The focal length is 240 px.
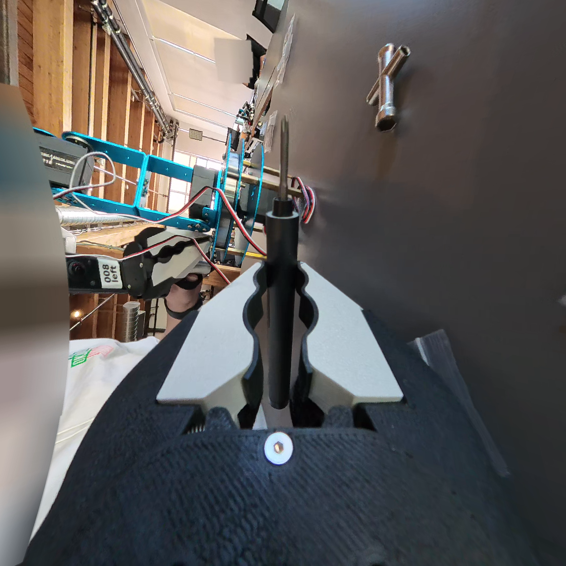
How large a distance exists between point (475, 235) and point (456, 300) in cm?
2.2

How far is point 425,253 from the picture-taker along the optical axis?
0.094 m

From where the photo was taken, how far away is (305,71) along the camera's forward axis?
0.274m

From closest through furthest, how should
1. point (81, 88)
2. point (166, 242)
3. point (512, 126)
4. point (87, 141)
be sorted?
point (512, 126) → point (87, 141) → point (166, 242) → point (81, 88)

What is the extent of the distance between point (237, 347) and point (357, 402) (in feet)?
0.130

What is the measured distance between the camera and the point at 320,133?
209mm

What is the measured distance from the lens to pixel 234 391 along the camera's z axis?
0.068m

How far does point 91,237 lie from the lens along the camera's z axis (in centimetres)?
368.8

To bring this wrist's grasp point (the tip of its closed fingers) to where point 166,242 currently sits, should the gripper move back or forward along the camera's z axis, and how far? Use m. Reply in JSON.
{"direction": "forward", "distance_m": 0.123}

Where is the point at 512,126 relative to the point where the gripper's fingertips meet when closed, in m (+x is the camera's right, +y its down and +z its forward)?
(0.070, -0.033, -0.082)

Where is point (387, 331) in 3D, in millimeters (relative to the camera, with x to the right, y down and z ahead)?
(37, 17, 84)

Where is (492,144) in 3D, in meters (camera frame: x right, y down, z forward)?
(0.067, -0.044, 0.076)

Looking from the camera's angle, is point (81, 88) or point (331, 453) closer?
point (331, 453)

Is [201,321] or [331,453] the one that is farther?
[201,321]

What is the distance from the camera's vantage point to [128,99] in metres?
4.875

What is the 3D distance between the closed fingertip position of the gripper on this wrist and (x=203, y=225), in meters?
0.122

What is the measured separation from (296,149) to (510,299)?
26.1 centimetres

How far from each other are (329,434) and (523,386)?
2.07 inches

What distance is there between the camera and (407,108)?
113mm

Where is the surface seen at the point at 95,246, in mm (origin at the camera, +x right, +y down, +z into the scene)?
(-2392, -460, 3023)

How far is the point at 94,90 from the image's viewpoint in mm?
3744

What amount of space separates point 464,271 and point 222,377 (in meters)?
0.084

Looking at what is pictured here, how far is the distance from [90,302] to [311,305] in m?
6.055

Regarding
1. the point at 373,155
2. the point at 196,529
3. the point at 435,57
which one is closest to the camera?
the point at 196,529

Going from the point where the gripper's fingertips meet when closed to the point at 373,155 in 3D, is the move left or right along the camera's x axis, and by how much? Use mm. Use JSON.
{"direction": "right", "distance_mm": 52}

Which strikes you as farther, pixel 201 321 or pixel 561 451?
pixel 201 321

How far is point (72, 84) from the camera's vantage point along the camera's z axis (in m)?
3.609
